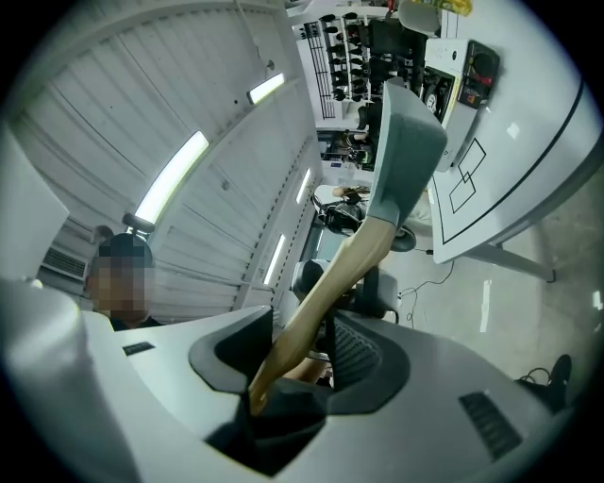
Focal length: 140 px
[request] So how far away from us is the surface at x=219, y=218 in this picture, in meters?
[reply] 1.957 meters
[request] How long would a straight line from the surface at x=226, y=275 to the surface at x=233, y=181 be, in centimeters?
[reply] 161.8 centimeters
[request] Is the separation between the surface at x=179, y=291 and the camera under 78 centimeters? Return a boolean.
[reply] False
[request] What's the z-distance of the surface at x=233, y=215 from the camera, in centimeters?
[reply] 220.9 centimeters
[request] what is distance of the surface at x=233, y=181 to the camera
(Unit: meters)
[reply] 2.043 meters
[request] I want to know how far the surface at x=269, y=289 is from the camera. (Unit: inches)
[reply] 150.6 inches
